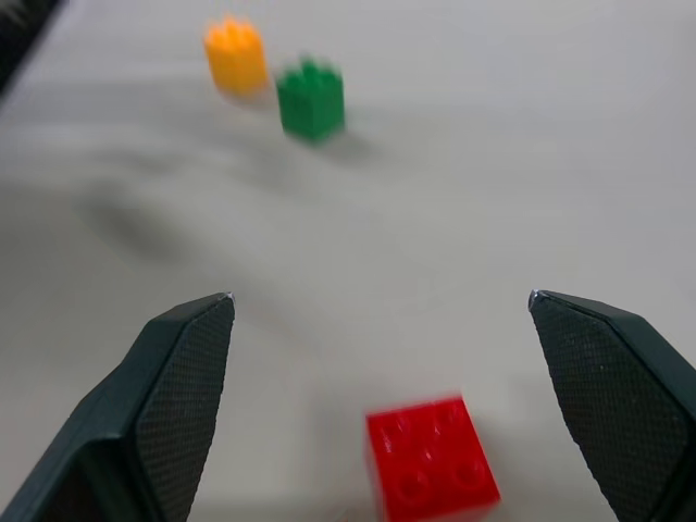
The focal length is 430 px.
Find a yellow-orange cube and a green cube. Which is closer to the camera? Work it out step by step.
Yellow-orange cube: pixel (233, 42), depth ~ 29.8 cm
Green cube: pixel (310, 89), depth ~ 25.5 cm
Comparison: 25.5 < 29.8
Closer to the camera: green cube
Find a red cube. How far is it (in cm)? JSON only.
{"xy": [426, 459], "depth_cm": 12.3}
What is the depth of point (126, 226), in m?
0.228
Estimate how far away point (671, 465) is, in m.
0.061
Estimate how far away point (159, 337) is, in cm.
7.3
